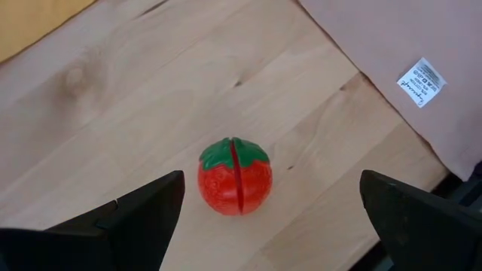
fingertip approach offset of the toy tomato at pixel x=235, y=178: 1.4 centimetres
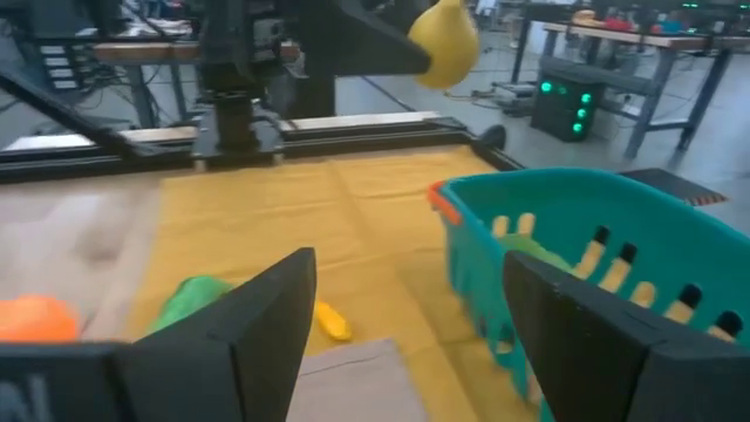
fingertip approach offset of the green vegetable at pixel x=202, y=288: 15.6 centimetres
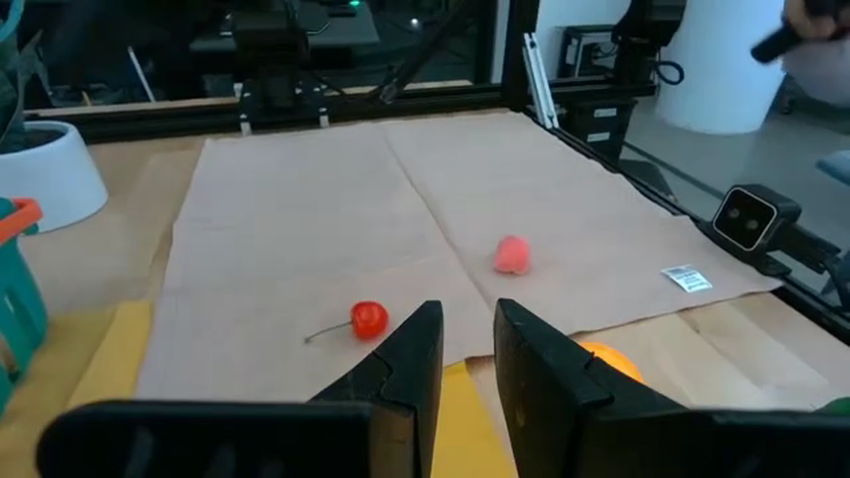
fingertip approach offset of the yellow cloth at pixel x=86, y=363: 12.6 centimetres
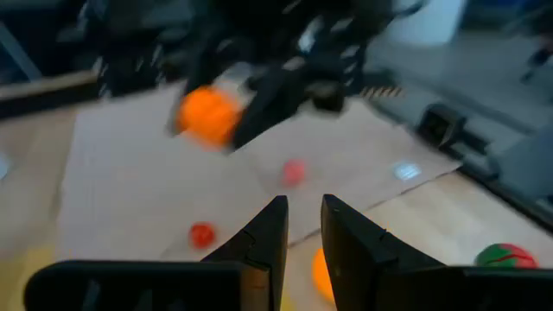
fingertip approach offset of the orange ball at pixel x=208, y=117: 12.2 centimetres
